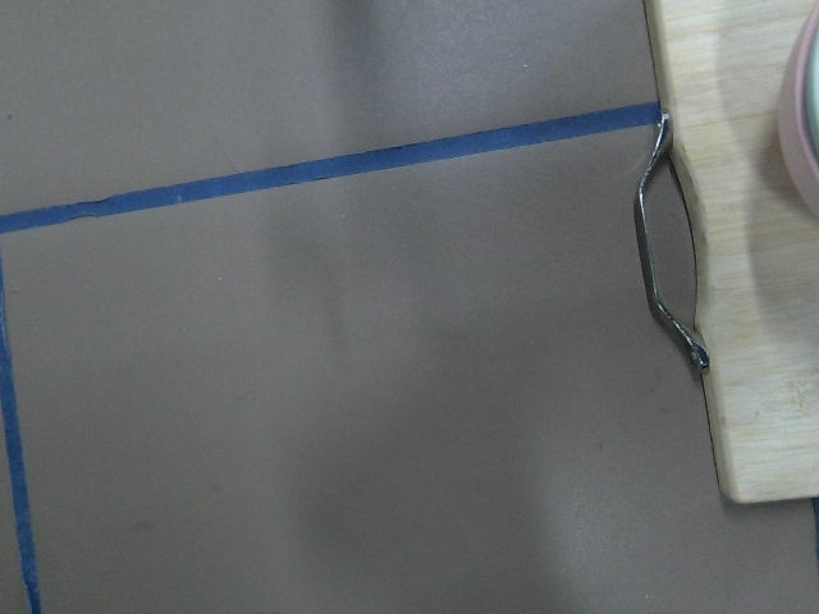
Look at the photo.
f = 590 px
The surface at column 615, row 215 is 0 mm above the table.
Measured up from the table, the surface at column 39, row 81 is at 0 mm.
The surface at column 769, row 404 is 15 mm above the table.
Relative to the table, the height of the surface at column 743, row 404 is 15 mm.
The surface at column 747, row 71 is 16 mm above the table.
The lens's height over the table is 290 mm.
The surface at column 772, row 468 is 15 mm above the table.
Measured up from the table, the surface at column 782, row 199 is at 16 mm.
